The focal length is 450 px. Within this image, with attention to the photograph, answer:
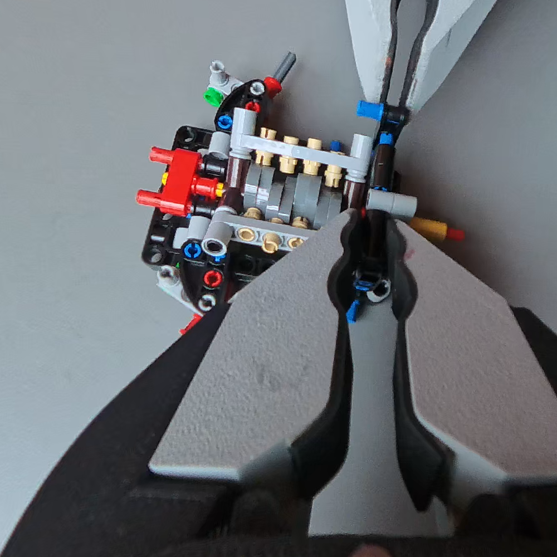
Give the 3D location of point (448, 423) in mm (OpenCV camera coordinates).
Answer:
(27, 23, 67)

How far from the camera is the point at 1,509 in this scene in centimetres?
16.5

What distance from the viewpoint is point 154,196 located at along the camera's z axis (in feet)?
0.524

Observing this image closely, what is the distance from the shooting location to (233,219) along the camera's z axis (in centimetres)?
14.8

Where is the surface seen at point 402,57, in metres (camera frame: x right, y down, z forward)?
(0.058, -0.102, 0.195)

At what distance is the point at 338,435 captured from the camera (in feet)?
0.252

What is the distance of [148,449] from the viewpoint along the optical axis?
7.4 centimetres

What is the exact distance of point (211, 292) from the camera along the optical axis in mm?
153

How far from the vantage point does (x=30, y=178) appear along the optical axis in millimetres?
190

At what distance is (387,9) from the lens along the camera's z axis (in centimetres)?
13.2

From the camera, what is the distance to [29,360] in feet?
0.572
